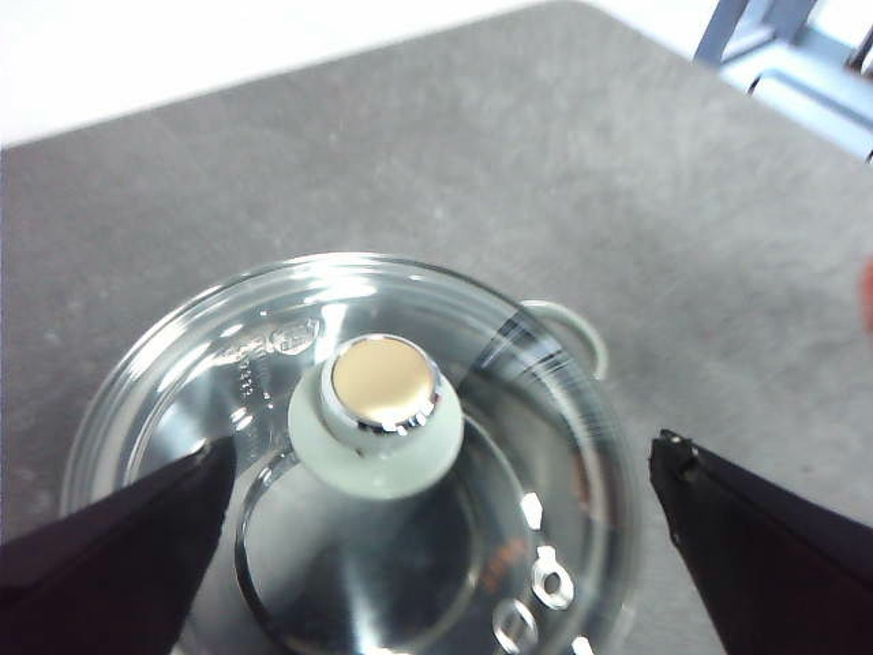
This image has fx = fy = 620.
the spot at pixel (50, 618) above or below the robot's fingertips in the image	below
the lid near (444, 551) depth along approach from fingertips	0.177 metres
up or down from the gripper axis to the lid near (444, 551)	down
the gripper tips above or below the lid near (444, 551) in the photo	above
